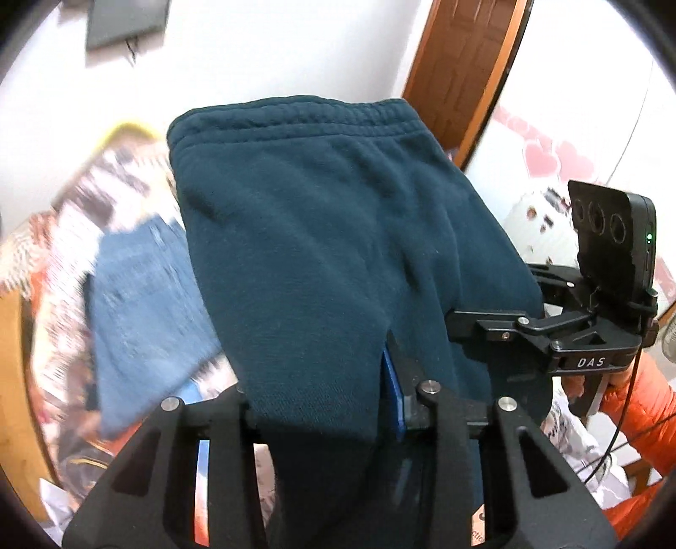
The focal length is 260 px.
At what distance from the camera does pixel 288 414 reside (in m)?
0.068

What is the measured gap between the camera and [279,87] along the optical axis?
1261mm

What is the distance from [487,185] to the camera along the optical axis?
118.6cm

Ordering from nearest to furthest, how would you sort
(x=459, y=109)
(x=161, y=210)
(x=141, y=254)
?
(x=141, y=254), (x=161, y=210), (x=459, y=109)

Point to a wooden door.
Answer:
(456, 63)

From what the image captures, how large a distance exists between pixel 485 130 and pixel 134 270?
151.1cm

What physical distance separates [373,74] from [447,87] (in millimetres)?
589

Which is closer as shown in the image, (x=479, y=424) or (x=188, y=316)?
(x=479, y=424)

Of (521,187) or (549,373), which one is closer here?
(549,373)

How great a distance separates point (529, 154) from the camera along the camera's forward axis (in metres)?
0.930

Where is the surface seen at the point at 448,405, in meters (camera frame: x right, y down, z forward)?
(0.035, 0.042, 0.070)

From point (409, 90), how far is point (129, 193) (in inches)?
86.63

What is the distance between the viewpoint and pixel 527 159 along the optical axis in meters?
0.949

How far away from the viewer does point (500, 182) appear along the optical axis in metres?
1.121

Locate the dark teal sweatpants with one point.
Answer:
[330, 237]

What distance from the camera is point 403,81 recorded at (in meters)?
1.737

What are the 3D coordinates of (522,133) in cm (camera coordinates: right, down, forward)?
(91.2, -69.3, 90.5)

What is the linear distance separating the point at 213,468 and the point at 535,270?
0.246 metres

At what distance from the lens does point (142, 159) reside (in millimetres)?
429
